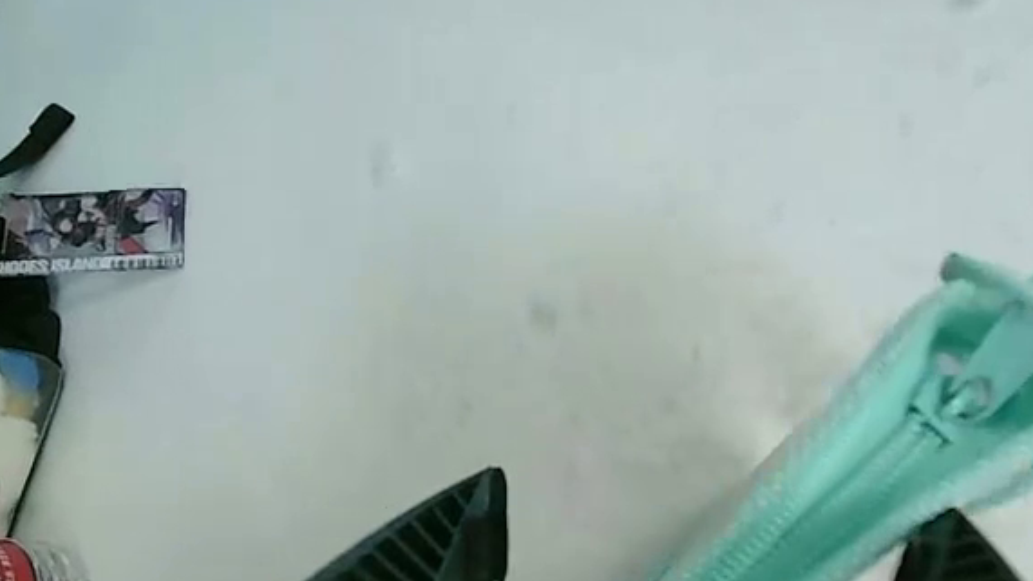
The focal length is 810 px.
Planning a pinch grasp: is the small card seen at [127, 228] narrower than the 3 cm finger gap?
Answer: No
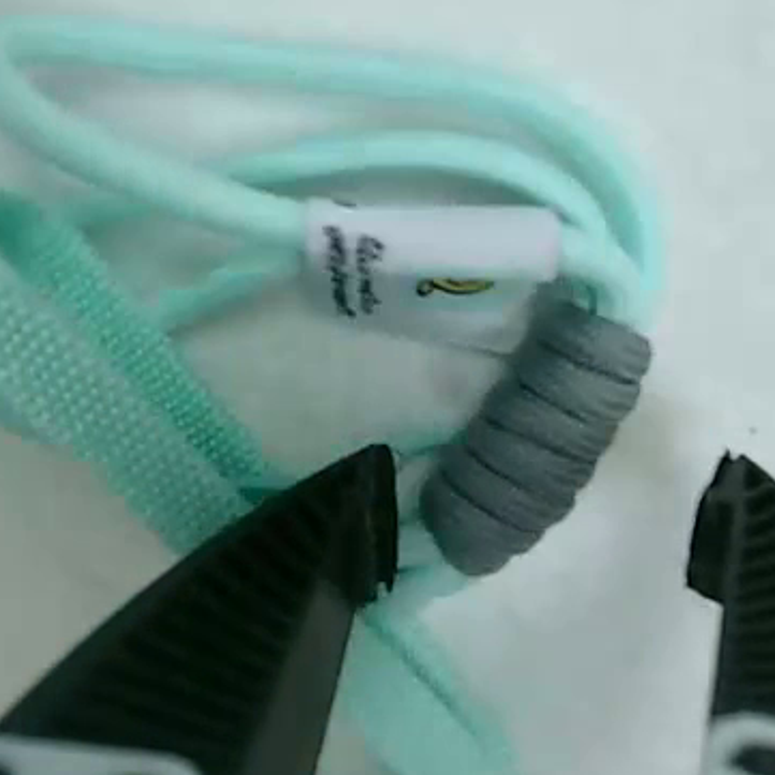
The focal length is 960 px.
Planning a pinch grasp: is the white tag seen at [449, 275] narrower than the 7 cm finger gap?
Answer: Yes
